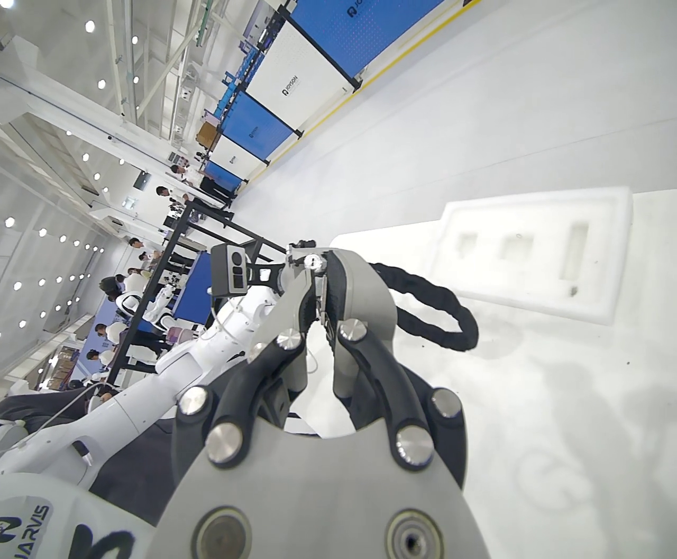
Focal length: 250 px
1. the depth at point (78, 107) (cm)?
384.3 centimeters
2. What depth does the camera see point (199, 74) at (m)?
4.643 meters
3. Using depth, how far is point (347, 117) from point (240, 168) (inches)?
155.2 inches
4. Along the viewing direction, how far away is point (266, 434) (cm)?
6.3 centimeters
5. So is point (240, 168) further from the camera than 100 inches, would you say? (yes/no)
Yes
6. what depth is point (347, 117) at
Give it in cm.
310.2 centimeters
